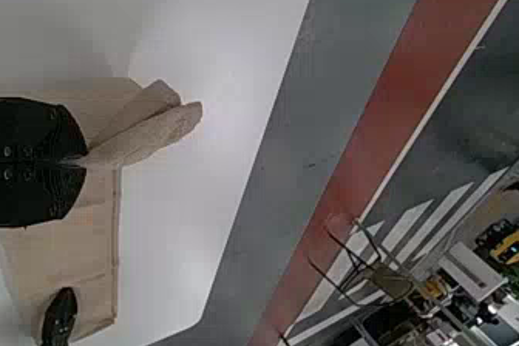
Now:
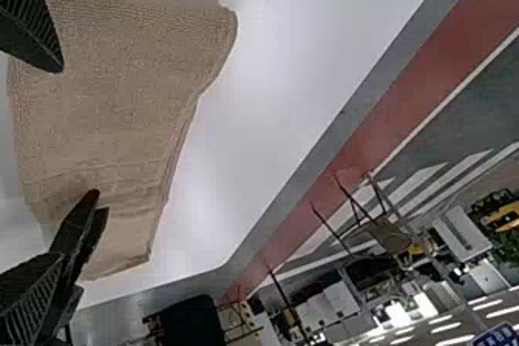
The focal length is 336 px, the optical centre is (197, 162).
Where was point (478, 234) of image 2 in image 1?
[487, 269]
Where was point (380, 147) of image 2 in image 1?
[360, 193]
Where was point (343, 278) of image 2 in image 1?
[363, 335]
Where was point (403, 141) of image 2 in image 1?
[381, 184]
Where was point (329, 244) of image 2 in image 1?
[336, 299]
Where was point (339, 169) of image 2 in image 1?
[324, 218]
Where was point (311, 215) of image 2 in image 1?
[309, 269]
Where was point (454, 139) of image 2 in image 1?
[432, 177]
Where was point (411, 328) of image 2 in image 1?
out of view
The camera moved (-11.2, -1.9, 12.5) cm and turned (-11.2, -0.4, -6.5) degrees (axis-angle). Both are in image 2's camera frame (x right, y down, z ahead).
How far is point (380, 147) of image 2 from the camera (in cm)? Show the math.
Same point in image 1: (360, 193)
Lens distortion: small
With the camera's turn undone = (360, 193) rotated by (11.2, 0.4, 6.5) degrees = (361, 146)
Shift in x = 361 - 380 = -19 px
Pixels from centre = 361 - 197 = 164 px
Depth = (focal length · move right - pixels from centre · move ahead) / shift = (336 · (-11.2) - 164 · 12.5) / (-19) = (-3763.2 - 2050) / (-19) = -5813.2 / (-19) = 306.0 cm
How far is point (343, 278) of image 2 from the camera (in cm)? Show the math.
Same point in image 1: (363, 335)
Lens distortion: small
With the camera's turn undone = (363, 335) rotated by (11.2, 0.4, 6.5) degrees = (337, 275)
Shift in x = 337 - 343 = -6 px, too small to triangulate
Depth ≈ 805.8 cm
